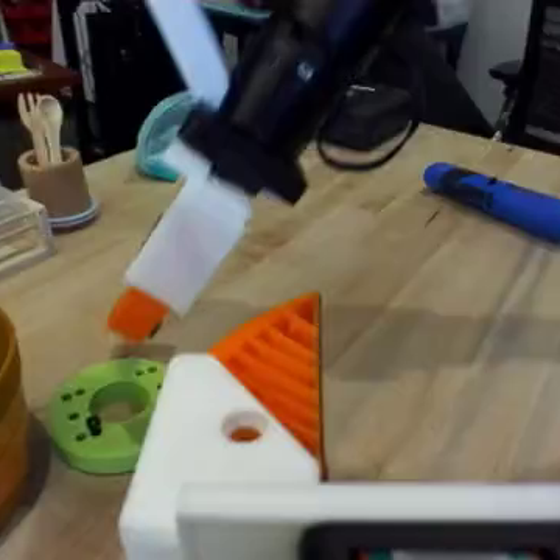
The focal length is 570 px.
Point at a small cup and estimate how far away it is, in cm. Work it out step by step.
Location: (55, 181)
Endpoints: (29, 191), (84, 175)
Apparent size = sqrt((84 - 29)^2 + (191 - 175)^2) = 57 px
Real size ≈ 5.5 cm
Distance = focal length * real size / apparent size = 570 * 5.5 / 57 = 55.0 cm
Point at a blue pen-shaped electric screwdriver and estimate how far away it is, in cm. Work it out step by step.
Location: (531, 210)
Endpoints: (504, 221), (518, 187)
Apparent size = sqrt((518 - 504)^2 + (221 - 187)^2) = 37 px
Real size ≈ 4.2 cm
Distance = focal length * real size / apparent size = 570 * 4.2 / 37 = 64.7 cm
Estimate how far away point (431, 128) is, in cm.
96.3
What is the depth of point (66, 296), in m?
0.494
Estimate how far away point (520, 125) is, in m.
1.791
